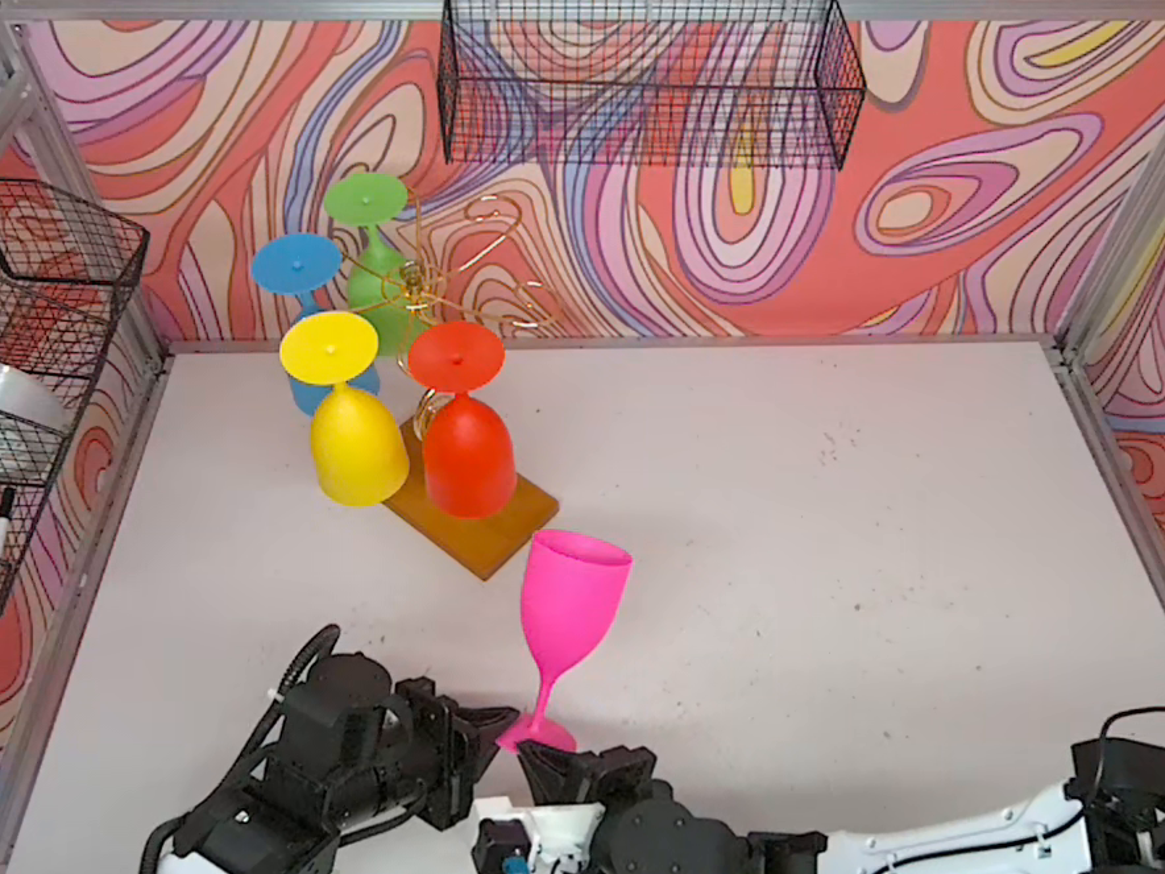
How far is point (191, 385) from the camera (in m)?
1.236
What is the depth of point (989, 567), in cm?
105.1
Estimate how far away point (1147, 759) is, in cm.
47.5
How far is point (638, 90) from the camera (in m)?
1.030
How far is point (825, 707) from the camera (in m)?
0.928
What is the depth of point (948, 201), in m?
1.144
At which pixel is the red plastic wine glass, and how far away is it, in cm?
(468, 467), 84.6 cm
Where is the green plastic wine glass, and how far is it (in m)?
(378, 286), 0.838 m
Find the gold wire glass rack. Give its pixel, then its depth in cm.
(417, 294), 83.8 cm
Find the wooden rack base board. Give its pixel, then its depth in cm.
(486, 545), 102.7 cm
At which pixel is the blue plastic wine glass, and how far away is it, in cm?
(299, 265), 82.4 cm
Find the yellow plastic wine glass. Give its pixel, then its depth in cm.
(360, 454), 82.8 cm
